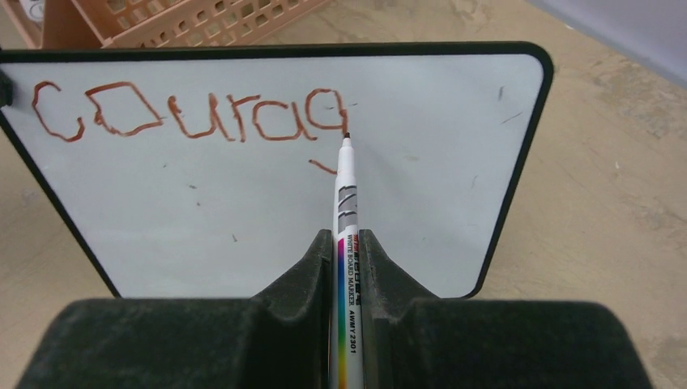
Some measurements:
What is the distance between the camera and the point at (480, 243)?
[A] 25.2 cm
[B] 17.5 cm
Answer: [A]
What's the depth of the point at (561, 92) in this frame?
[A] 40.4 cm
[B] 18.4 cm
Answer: [A]
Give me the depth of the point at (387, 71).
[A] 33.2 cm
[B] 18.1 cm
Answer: [B]
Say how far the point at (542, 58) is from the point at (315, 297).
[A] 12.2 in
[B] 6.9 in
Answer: [B]
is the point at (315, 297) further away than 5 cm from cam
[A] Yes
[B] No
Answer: [A]
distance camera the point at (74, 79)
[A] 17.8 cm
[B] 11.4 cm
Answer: [A]
